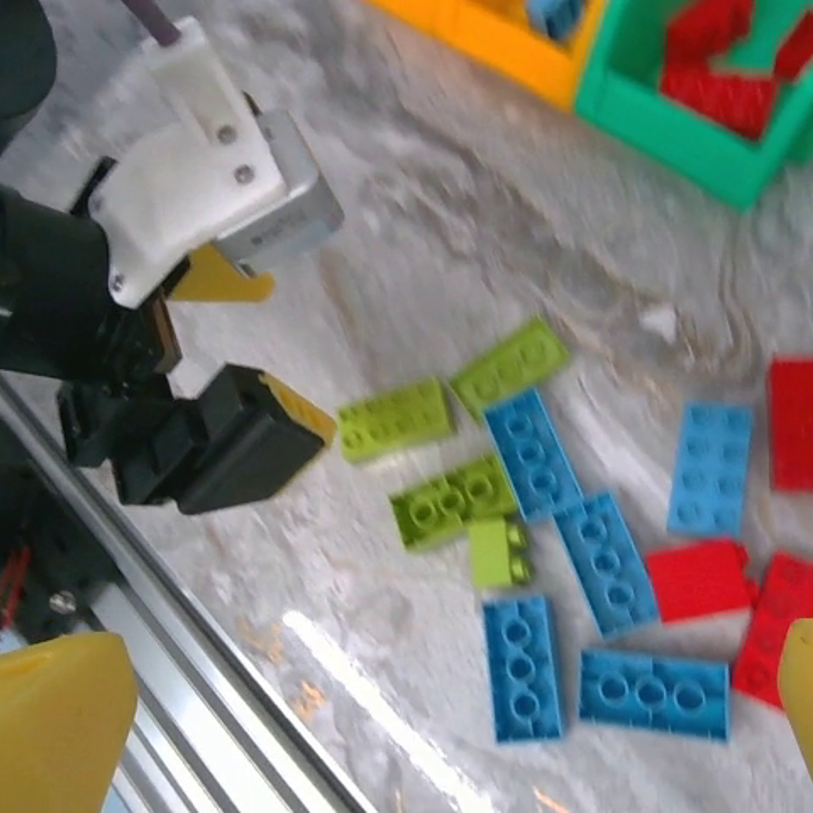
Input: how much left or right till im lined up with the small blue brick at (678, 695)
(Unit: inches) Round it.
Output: Right: 4in
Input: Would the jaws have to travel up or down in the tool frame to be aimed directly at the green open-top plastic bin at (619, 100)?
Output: Up
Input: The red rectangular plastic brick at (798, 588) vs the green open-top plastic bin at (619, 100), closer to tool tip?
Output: The red rectangular plastic brick
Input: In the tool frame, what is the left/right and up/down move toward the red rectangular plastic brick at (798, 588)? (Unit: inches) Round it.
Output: Right: 6in; down: 5in
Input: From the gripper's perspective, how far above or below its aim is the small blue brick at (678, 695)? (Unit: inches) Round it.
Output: Down: 6in
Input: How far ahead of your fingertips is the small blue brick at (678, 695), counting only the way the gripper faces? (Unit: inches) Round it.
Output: 5in
